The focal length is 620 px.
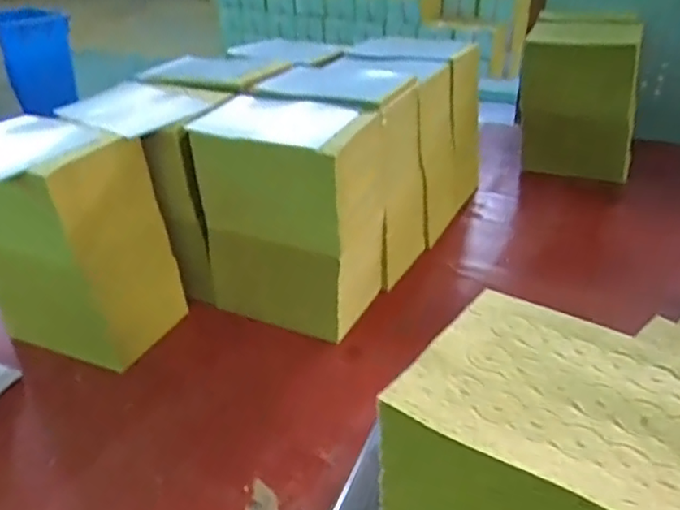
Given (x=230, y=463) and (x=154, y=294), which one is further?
(x=154, y=294)

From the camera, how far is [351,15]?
2234 millimetres

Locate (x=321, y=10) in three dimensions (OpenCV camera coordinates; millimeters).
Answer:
(-68, -883, 2249)

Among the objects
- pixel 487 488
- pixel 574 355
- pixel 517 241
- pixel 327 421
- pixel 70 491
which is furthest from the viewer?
pixel 517 241

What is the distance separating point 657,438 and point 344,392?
0.358 meters

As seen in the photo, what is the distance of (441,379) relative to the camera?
0.296 meters

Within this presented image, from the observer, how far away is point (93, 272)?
0.583 meters

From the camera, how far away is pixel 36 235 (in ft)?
1.860

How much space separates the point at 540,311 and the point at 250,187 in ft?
1.102

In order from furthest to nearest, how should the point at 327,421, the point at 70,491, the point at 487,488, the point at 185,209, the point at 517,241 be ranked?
the point at 517,241 > the point at 185,209 > the point at 327,421 > the point at 70,491 > the point at 487,488

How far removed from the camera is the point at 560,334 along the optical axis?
0.331m

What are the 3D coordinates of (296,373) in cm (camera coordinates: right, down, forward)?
(-4.5, 12.1, 63.6)

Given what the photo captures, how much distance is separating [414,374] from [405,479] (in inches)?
1.87

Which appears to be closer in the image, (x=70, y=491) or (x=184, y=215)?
(x=70, y=491)

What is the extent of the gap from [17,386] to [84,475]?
0.150 m

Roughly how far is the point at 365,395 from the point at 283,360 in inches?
4.44

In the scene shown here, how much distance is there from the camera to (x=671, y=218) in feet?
3.491

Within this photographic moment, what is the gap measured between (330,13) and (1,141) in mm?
1841

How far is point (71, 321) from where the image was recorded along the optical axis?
610mm

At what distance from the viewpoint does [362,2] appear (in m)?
2.140

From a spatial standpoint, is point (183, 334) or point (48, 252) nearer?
point (48, 252)

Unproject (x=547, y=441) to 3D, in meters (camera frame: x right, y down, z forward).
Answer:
(0.087, 0.079, 0.266)

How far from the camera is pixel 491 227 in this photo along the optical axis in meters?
0.872
